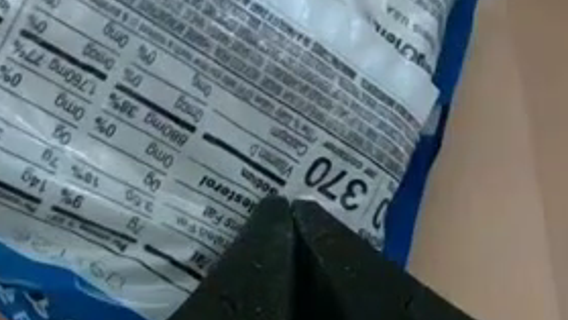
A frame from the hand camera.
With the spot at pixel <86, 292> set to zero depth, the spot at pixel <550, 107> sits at 0.03 meters.
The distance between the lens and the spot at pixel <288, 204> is 0.11 meters.
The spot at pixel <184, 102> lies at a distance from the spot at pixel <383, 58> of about 0.03 meters.
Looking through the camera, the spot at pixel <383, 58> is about 0.11 meters away.
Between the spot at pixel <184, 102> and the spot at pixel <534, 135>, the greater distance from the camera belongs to the spot at pixel <534, 135>.
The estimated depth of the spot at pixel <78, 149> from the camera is 0.09 meters.
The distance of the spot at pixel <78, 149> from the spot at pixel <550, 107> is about 0.09 meters.
